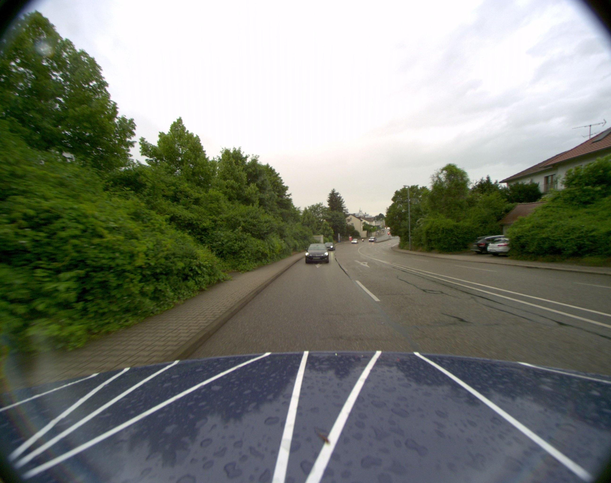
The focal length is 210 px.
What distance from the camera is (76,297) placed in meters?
3.45

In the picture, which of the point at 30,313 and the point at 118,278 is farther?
the point at 118,278

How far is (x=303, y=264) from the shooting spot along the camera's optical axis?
15935 millimetres

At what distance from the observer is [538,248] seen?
12942 millimetres

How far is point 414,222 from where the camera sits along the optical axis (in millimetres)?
35367

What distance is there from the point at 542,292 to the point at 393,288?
436 cm

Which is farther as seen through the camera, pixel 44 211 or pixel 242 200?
pixel 242 200

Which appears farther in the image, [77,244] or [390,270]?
[390,270]

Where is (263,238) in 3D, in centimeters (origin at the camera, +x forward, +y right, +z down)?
(1498, -302, -37)

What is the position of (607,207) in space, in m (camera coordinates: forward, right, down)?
(11.60, 16.25, -1.95)

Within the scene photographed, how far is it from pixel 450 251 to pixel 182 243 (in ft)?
85.8

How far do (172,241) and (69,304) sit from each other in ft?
8.36

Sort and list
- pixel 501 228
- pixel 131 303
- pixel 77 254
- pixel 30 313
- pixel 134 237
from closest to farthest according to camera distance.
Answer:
pixel 30 313 → pixel 77 254 → pixel 131 303 → pixel 134 237 → pixel 501 228

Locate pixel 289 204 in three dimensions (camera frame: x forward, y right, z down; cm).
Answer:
(4129, -328, -754)

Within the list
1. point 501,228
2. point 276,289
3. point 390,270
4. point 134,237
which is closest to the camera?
point 134,237

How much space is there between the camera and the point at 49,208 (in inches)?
142

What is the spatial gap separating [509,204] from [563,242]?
61.6ft

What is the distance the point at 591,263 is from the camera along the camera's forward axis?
10.3 metres

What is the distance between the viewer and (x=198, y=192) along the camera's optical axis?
14.3 metres

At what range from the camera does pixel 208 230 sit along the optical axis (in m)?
12.5

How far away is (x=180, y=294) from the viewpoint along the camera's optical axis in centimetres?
578

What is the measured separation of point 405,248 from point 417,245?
263 inches

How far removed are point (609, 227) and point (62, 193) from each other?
20.1 meters
